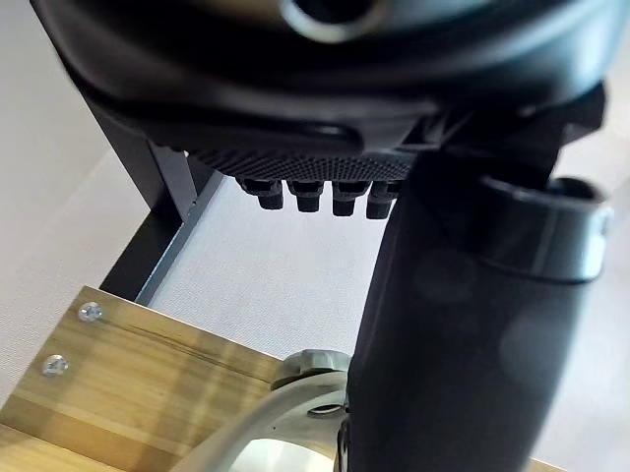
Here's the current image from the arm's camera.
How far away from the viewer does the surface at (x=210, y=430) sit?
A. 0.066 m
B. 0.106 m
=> B
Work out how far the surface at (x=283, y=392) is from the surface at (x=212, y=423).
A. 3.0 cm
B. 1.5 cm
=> A
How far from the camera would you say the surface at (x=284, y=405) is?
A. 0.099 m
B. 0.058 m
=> A
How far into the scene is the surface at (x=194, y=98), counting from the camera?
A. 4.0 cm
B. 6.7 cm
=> A
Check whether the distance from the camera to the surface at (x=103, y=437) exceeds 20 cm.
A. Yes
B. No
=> B
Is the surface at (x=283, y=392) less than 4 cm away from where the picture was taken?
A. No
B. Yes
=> A
